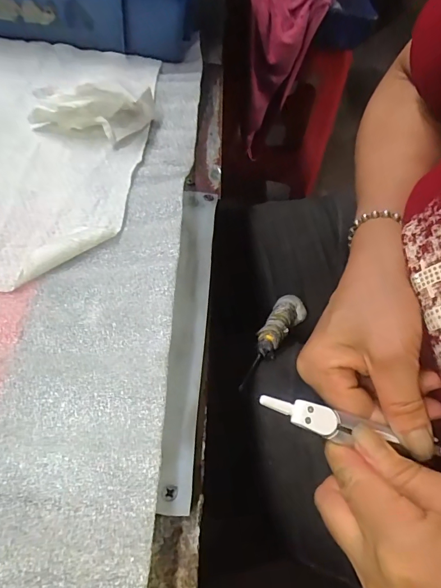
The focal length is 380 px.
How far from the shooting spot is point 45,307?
0.20 metres

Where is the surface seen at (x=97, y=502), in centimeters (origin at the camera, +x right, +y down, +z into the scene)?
(-5.0, 8.4, 15.4)

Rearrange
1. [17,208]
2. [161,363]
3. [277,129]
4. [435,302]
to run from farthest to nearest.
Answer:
[277,129], [17,208], [435,302], [161,363]

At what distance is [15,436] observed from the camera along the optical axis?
168 millimetres

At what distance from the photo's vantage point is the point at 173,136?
31.7cm

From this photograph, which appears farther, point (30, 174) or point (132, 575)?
point (30, 174)

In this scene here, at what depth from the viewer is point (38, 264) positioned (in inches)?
8.43

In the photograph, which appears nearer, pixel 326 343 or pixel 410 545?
pixel 410 545

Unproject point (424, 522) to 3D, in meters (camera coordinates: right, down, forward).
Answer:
(0.083, 0.093, 0.155)

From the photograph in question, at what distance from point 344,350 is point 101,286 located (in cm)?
13.8

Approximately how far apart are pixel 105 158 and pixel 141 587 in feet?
0.85

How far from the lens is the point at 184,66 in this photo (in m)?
0.38

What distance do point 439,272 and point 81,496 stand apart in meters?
0.20

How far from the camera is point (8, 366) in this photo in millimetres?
186

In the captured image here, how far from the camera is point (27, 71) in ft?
1.15

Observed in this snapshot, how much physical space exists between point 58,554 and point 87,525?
0.044ft

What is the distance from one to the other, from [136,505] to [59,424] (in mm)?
50

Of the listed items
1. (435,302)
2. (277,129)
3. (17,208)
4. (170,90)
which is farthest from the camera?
(277,129)

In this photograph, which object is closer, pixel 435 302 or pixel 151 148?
pixel 435 302

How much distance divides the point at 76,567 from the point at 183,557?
1.69 inches

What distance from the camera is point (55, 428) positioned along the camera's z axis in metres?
0.17

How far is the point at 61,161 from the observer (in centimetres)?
27.8

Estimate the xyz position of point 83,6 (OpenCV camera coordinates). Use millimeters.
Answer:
(-127, -266, 355)
